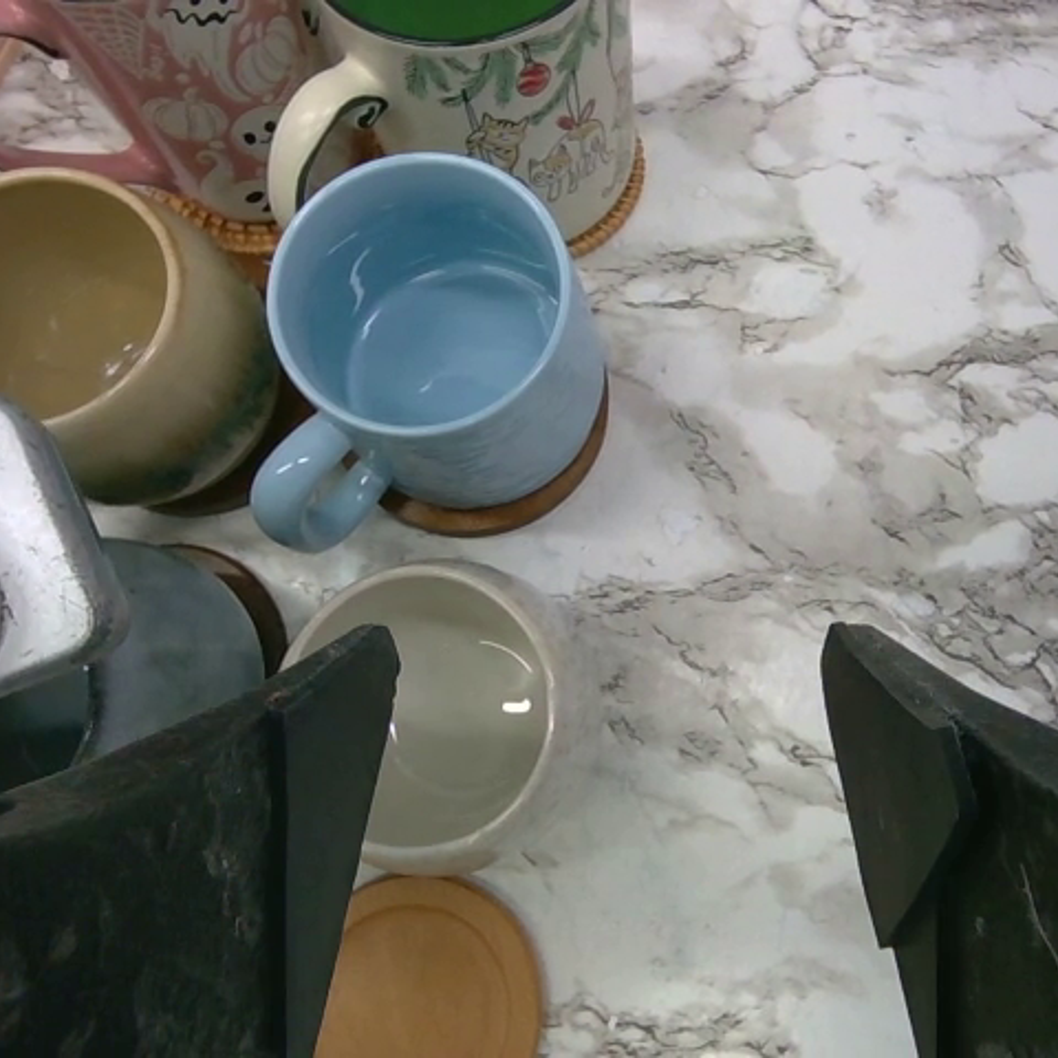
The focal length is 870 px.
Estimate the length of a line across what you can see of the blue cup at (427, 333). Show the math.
True size ≈ 9.0 cm
Edge pixels: (287, 371), (583, 293)
Size in pixels = √((583 - 287)² + (371 - 293)²) = 306 px
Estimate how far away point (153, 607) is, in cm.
24.4
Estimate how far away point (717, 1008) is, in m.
0.303
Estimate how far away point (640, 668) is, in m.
0.329
